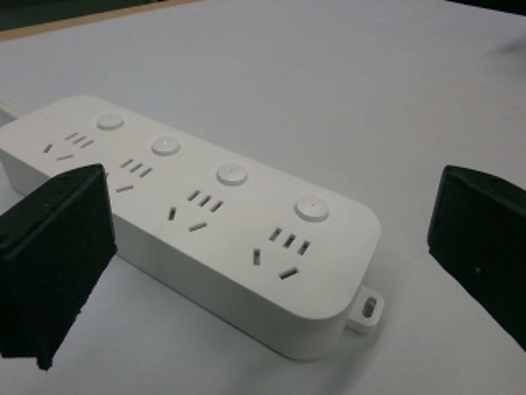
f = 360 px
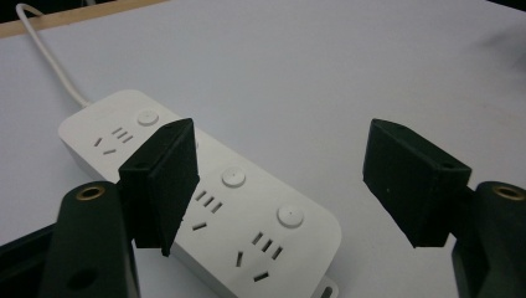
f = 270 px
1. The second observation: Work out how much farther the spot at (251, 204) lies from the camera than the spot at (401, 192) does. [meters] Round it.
0.07 meters
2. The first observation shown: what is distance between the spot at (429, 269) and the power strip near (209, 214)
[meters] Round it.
0.11 meters
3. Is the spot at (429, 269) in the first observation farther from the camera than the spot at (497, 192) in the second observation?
yes
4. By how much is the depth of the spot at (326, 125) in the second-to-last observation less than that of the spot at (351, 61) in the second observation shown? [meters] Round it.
0.05 meters
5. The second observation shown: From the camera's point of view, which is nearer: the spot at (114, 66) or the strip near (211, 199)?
the strip near (211, 199)
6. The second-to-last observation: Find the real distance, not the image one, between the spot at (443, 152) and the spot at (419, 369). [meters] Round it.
0.17 meters
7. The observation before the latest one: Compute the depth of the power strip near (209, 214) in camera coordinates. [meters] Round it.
0.15 meters
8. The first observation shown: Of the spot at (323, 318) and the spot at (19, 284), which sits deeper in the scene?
the spot at (323, 318)
